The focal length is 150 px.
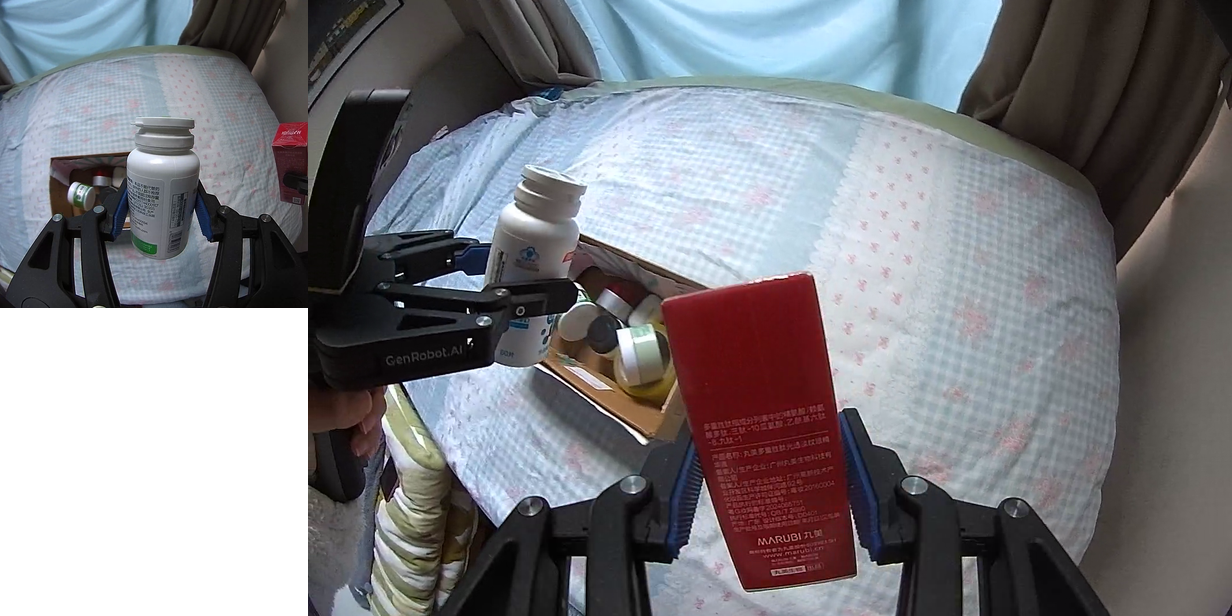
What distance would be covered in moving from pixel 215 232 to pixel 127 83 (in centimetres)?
53.6

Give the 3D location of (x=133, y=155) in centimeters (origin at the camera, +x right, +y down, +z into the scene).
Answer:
(-1.2, 0.1, 8.3)

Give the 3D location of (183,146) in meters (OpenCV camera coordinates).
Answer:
(0.016, -0.004, 0.078)

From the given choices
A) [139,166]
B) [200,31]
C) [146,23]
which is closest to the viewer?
[139,166]

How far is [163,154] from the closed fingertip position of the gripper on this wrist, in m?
0.06

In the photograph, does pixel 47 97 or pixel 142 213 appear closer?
pixel 142 213

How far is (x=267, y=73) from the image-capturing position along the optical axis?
0.56 m

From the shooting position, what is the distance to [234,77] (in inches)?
20.16

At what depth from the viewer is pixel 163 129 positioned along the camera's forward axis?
7.7 centimetres

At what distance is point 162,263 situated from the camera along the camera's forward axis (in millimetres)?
325

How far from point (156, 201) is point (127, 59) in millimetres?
623

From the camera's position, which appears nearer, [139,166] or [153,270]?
[139,166]

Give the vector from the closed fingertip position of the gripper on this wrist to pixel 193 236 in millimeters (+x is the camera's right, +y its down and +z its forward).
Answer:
(100, 207, 221)

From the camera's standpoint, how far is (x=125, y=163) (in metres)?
0.38

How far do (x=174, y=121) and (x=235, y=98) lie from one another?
0.54m

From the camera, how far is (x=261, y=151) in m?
0.42

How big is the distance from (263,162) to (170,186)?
504 millimetres

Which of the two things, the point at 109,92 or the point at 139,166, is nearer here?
the point at 139,166

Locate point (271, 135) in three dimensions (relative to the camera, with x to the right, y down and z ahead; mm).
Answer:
(461, -63, 437)

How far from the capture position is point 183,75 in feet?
1.65

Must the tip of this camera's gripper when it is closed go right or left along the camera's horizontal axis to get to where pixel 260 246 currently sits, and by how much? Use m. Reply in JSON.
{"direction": "right", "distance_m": 0.044}

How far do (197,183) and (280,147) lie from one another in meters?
0.11

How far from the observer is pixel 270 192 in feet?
1.24

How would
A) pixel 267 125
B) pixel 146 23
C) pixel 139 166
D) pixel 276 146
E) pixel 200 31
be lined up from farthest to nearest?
pixel 146 23 > pixel 200 31 > pixel 267 125 > pixel 276 146 > pixel 139 166

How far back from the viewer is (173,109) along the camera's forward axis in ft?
1.51

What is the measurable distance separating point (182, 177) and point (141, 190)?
23 millimetres

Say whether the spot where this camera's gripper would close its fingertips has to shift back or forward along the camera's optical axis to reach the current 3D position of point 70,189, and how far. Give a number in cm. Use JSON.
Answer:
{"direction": "forward", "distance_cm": 18.6}
